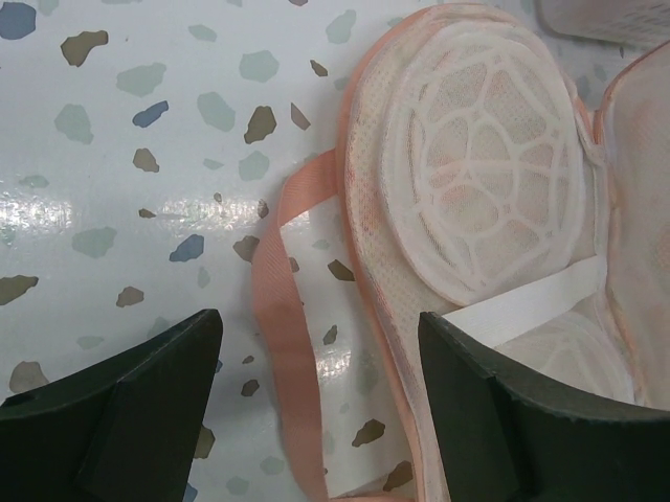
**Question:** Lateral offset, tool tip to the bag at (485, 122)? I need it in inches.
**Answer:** 3.5 to the right

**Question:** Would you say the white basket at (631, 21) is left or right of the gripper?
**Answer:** right

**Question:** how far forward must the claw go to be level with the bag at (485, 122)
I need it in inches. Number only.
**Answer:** 4.9

